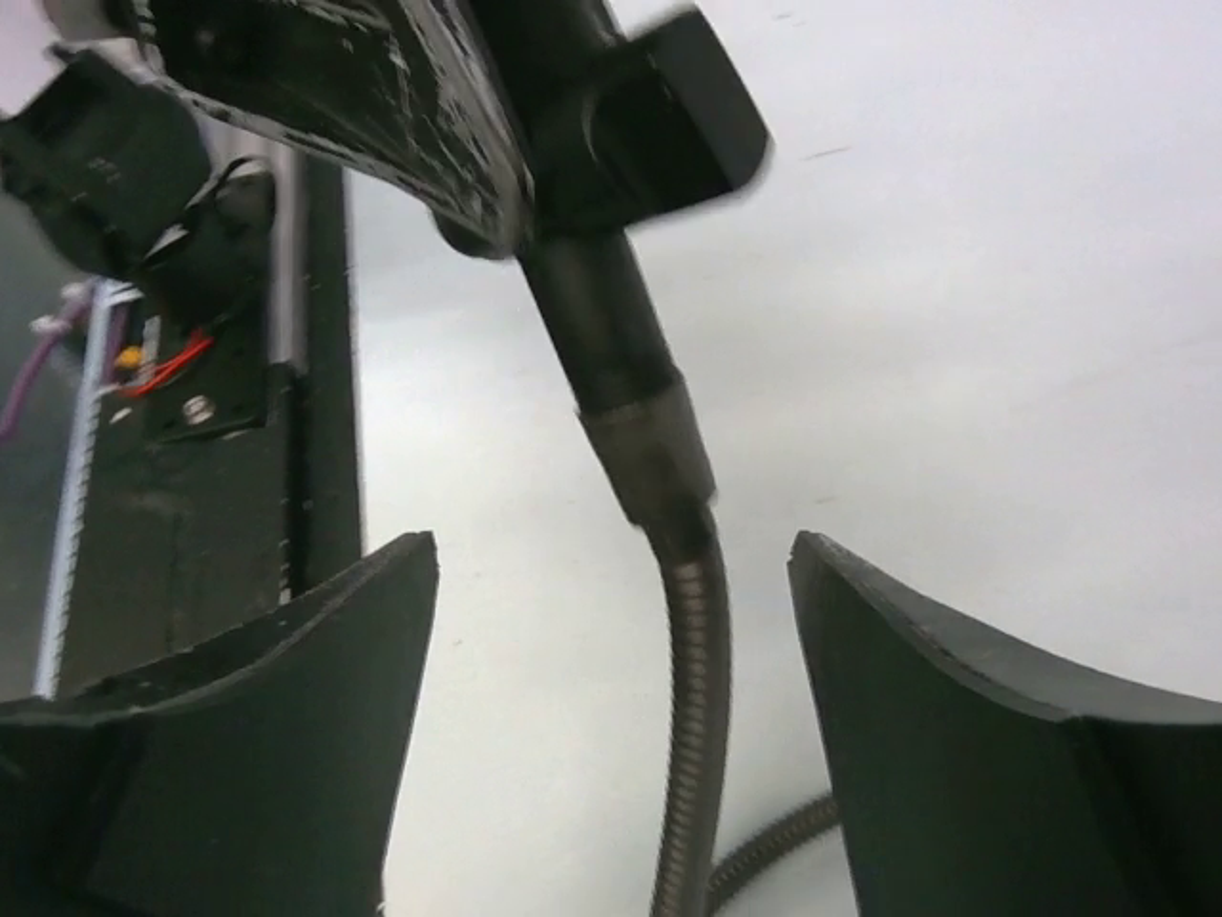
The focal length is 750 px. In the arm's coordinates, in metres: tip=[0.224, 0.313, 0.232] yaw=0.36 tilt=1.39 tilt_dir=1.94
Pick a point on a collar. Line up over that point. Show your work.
Collar: pixel (650, 444)
Going straight down, the gripper lands at: (652, 729)
Error right in the image ≈ 0.008 m
Error up in the image ≈ 0.017 m
Image right, in the arm's axes = (cos(yaw), sin(yaw)) = (cos(0.36), sin(0.36)) = (0.936, 0.352)
Image up, in the arm's axes = (-sin(yaw), cos(yaw)) = (-0.352, 0.936)
Move = error right × image right + error up × image up = 0.008 × (0.936, 0.352) + 0.017 × (-0.352, 0.936) = (0.002, 0.019) m
New position = tip + move = (0.224, 0.313) + (0.002, 0.019) = (0.226, 0.332) m
Distance to move = √(0.002² + 0.019²) = 0.019 m
Already lined up (within 0.02 m)? 0.019 < 0.02, so yes
